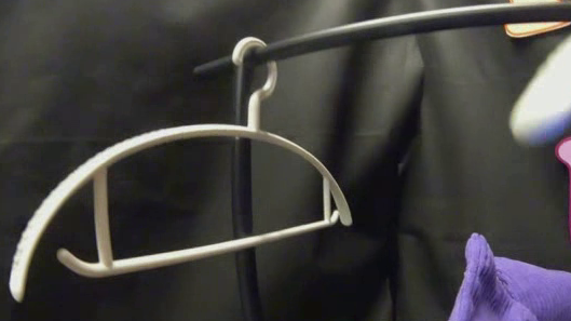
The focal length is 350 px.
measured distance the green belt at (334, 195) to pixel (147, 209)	not in frame
Euclidean distance pixel (519, 56) to pixel (162, 182)	0.686 m
the black upright post at (244, 181) camera range	0.283 m
pixel (150, 315) depth value	0.382 m
the black rail at (438, 21) camera range	0.201 m
